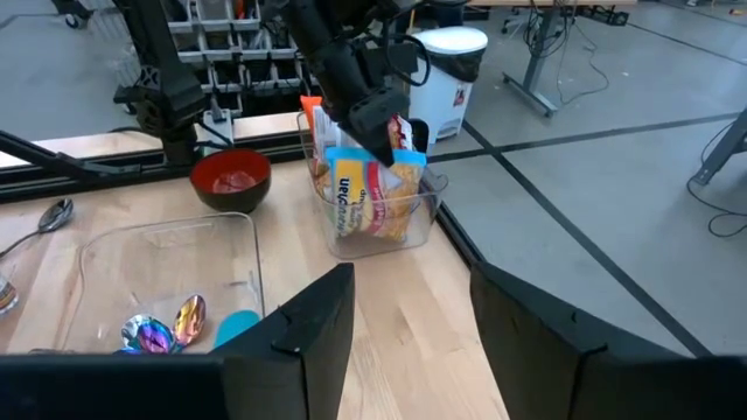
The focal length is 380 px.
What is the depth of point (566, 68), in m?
3.405
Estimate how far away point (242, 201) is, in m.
0.529
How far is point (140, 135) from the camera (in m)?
0.716
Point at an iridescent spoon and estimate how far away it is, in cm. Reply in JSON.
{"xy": [190, 315], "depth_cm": 41.4}
